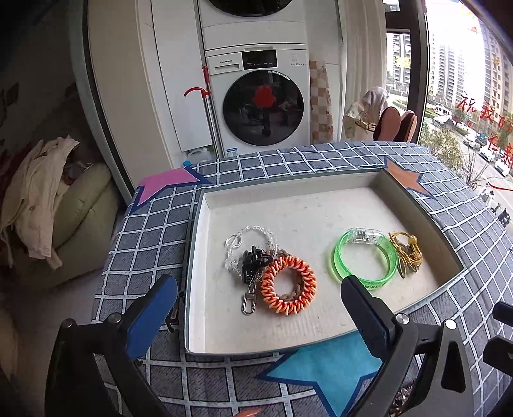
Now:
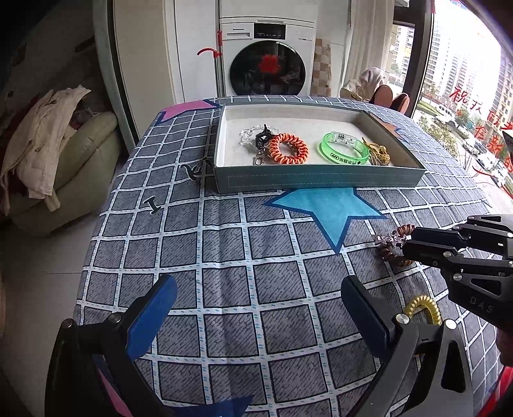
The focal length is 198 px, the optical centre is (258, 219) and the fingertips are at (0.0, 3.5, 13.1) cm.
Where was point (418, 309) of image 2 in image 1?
out of view
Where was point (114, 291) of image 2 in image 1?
out of view
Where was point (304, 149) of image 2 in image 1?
[310, 281]
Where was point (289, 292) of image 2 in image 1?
out of view
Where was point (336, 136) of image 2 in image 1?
[354, 236]
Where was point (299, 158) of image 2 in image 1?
[303, 302]
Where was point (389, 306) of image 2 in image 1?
out of view
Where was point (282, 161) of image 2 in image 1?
[280, 310]
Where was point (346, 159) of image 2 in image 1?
[367, 284]
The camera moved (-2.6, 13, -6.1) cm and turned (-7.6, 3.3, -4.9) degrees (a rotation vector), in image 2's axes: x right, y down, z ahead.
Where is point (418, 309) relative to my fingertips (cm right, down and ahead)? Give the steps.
In image 1: out of view, so can't triangulate
Depth ≈ 12.6 cm
Right of the camera ≈ 15.0 cm
Down from the camera ≈ 8.5 cm
From the fingertips = (right, down, depth) - fingertips = (15.0, 8.5, 12.6) - (0.0, 3.5, 13.1) = (15.0, 5.0, -0.5) cm
Would the fingertips close on that exact spot? no
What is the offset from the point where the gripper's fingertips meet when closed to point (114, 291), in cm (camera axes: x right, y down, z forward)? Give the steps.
In image 1: out of view, so can't triangulate
Depth ≈ 14.2 cm
Right of the camera ≈ -13.7 cm
Down from the camera ≈ 6.8 cm
From the fingertips = (right, down, depth) - fingertips = (-13.7, 6.8, 14.2) - (0.0, 3.5, 13.1) = (-13.7, 3.3, 1.1) cm
Would the fingertips close on that exact spot? no
